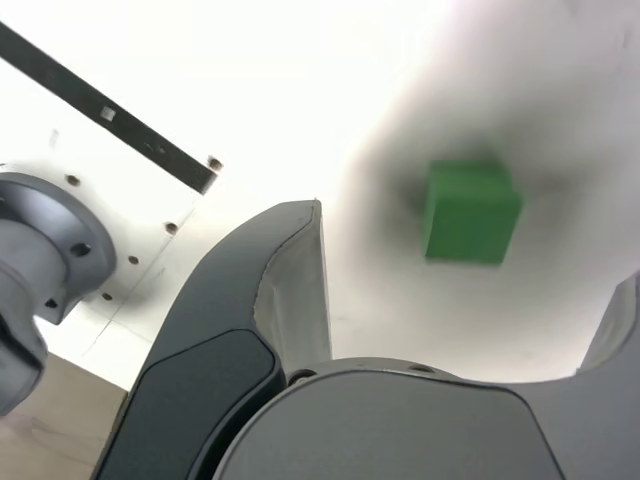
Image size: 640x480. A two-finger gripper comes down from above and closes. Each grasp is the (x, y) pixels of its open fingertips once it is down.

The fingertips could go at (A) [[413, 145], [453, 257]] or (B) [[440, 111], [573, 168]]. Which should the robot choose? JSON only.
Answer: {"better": "A", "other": "slips"}

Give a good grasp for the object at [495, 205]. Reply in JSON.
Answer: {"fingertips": [[402, 173], [521, 225]]}

